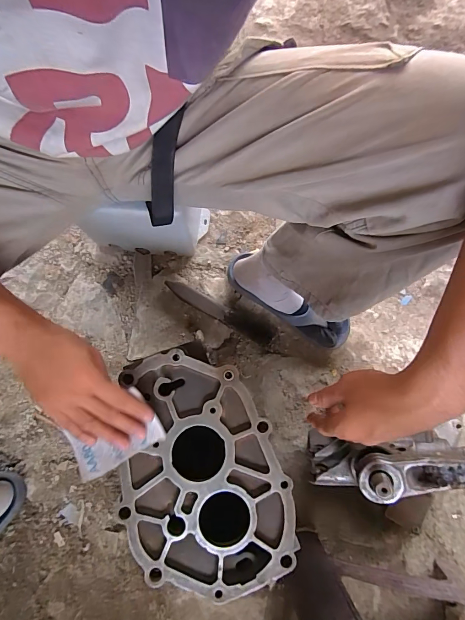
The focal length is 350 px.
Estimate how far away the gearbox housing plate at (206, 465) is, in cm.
40.0
